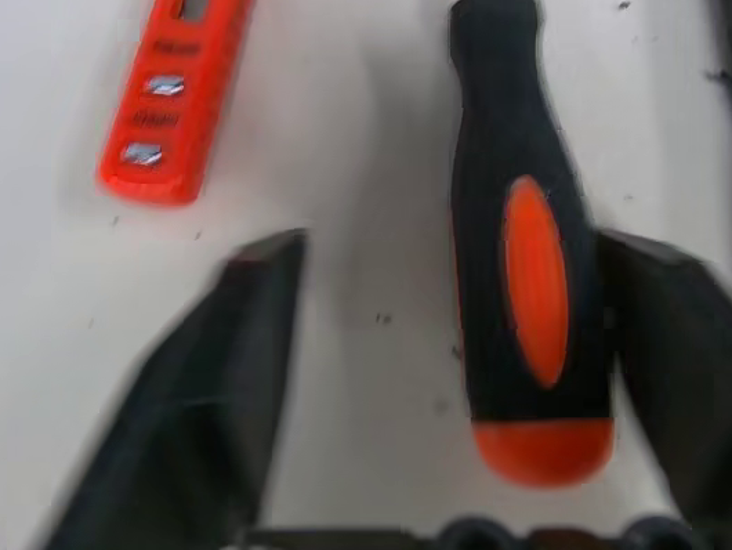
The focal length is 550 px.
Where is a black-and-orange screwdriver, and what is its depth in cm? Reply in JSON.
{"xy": [528, 261], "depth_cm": 8.6}
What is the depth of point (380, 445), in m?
0.095
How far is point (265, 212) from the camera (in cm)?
11.0
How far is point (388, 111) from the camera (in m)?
0.115
